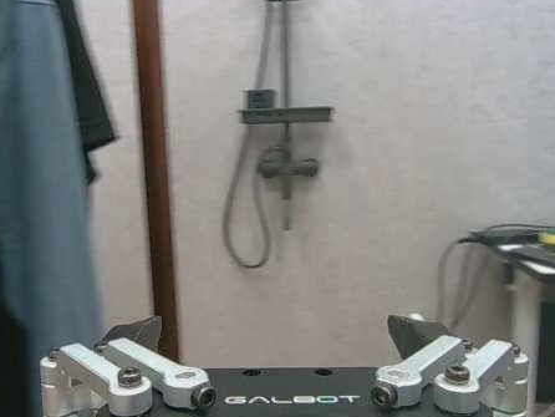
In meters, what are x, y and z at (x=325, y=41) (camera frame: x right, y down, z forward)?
(0.147, -0.515, 1.527)

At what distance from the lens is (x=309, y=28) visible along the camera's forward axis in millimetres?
1526

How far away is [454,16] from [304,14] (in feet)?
1.466

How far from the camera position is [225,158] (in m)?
1.601

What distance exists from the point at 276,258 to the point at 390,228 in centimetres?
37.7

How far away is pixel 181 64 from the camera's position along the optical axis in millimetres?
1574

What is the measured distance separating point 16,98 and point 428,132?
134.3 cm

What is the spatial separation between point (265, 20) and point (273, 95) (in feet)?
0.815

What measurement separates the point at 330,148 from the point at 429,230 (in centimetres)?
40.8

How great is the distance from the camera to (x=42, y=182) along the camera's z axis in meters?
0.382

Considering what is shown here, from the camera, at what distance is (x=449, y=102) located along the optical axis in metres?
1.516

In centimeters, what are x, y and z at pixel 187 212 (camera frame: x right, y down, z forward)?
(-30.3, 1.3, 163.6)

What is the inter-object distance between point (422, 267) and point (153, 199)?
103.0cm

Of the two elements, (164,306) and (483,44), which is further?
(483,44)

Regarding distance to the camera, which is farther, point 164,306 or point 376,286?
point 376,286

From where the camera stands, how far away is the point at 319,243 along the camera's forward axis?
161.0cm

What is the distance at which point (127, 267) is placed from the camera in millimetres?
1681

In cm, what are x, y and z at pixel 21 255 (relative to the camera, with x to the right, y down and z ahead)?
(-20.6, 3.8, 38.2)

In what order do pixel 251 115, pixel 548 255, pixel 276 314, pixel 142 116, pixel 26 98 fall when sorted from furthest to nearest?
pixel 276 314
pixel 251 115
pixel 548 255
pixel 142 116
pixel 26 98

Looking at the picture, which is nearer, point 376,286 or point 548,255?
point 548,255

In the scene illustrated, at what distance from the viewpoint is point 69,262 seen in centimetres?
40.3

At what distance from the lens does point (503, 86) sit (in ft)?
4.909

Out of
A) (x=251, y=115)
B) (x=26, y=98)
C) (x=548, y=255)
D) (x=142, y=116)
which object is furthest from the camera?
(x=251, y=115)
